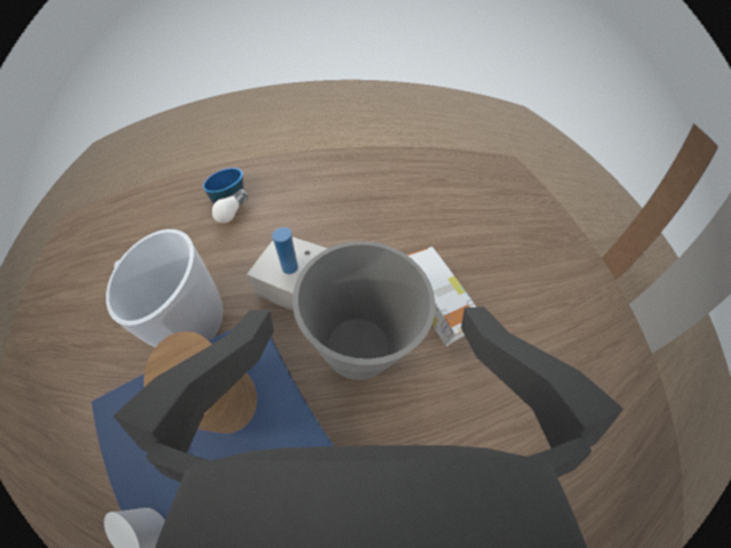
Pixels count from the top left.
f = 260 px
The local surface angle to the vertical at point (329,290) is 8°.
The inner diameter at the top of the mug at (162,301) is 3.3 inches.
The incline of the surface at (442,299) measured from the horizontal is 1°.
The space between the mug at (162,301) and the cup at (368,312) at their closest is 3.3 inches.
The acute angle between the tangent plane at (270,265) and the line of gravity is 90°.
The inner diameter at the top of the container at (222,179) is 2.1 inches.
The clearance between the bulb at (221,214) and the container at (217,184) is 0.4 inches.
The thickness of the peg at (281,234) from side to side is 0.6 inches.
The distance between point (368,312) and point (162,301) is 8.2 inches.
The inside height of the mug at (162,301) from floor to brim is 2.8 inches.
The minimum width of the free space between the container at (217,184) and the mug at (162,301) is 4.7 inches.
